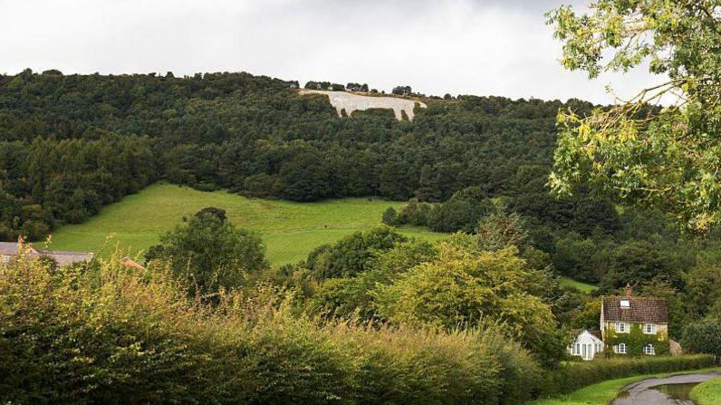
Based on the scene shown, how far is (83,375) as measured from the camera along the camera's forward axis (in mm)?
10189

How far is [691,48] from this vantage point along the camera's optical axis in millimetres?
13835

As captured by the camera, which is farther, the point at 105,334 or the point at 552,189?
the point at 552,189

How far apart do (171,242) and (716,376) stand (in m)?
50.2

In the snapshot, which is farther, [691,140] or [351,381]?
[351,381]

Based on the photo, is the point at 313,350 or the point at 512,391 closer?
the point at 313,350

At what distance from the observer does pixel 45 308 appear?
1003cm

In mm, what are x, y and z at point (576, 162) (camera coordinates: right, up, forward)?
(3942, 726, 14336)

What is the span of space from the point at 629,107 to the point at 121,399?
10.1 meters

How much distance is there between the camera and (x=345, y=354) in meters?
17.1

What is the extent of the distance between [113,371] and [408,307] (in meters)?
26.2

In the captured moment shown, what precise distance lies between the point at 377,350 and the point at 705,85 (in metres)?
9.42

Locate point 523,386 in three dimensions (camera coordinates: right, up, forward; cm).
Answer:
(678, -766, 3305)

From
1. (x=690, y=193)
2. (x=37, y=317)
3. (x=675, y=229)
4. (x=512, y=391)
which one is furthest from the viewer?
(x=512, y=391)

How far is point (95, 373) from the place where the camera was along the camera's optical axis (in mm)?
10246

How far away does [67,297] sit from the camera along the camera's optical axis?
1050 cm

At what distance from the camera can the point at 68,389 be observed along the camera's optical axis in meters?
10.2

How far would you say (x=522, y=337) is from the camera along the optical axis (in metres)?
37.4

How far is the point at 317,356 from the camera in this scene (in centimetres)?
1572

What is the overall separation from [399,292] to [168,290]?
96.7 ft

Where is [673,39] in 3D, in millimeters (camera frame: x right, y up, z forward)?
(5741, 2989, 14288)

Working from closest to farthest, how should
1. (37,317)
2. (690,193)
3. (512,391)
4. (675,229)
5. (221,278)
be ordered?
(37,317) → (690,193) → (675,229) → (512,391) → (221,278)

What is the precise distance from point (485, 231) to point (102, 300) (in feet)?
182
